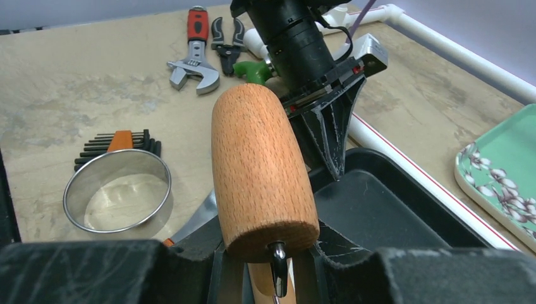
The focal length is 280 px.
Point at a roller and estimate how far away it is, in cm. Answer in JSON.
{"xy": [267, 209], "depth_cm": 7.3}
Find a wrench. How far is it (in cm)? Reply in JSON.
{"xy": [190, 68], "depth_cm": 37.8}
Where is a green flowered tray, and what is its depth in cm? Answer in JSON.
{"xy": [495, 161], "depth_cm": 36.4}
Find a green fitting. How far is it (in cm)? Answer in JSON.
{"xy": [255, 69], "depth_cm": 37.3}
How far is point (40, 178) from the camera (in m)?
0.257
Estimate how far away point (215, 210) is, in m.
0.259
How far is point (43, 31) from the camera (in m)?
0.410
